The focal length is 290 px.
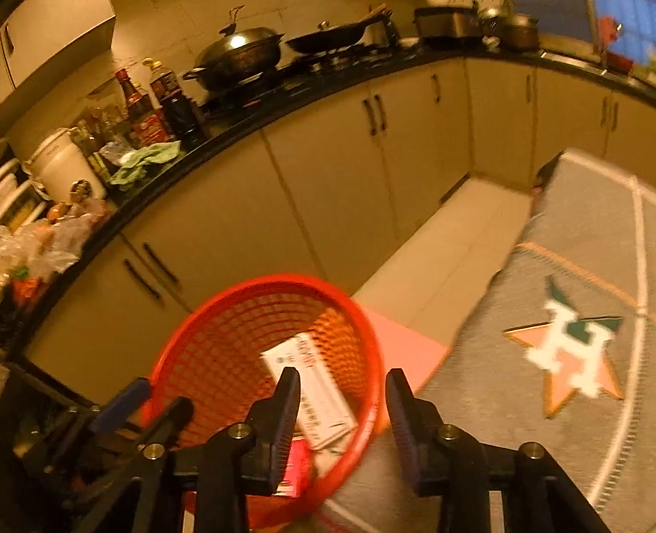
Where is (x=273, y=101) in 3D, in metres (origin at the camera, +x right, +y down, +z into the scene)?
(-0.139, -0.418, 0.640)

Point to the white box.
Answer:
[313,390]

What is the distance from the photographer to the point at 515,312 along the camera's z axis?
169mm

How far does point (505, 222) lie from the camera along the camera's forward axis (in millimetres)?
1207

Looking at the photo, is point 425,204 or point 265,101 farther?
point 425,204

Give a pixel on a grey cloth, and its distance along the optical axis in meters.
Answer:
(583,304), 0.154 meters

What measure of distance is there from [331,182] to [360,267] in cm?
38.4

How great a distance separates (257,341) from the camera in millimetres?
294

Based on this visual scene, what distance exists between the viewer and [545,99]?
0.864m

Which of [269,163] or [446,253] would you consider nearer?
[269,163]

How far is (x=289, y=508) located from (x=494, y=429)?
0.124 m

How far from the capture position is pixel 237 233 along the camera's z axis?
0.696 meters

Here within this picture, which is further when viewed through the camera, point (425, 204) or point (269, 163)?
point (425, 204)

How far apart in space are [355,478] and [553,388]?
13.1cm

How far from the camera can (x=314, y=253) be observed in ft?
2.990

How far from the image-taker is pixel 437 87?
986 millimetres

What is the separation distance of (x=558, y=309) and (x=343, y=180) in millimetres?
777

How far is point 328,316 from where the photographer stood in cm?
24.1

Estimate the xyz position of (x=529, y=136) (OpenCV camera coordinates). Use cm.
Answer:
(95.6, -66.8, 106.0)
